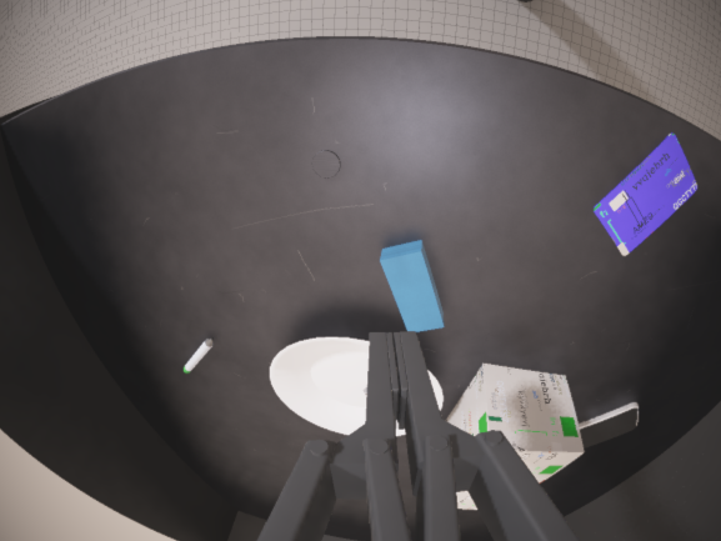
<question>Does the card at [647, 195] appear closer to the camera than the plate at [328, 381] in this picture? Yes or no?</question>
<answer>yes</answer>
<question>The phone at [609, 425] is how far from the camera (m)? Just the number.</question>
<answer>0.304</answer>
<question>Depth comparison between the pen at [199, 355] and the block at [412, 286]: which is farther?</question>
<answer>pen</answer>
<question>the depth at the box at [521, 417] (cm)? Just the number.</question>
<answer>23.2</answer>
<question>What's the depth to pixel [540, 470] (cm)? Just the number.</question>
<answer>22.7</answer>
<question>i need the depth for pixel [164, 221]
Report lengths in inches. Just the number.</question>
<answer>9.8</answer>
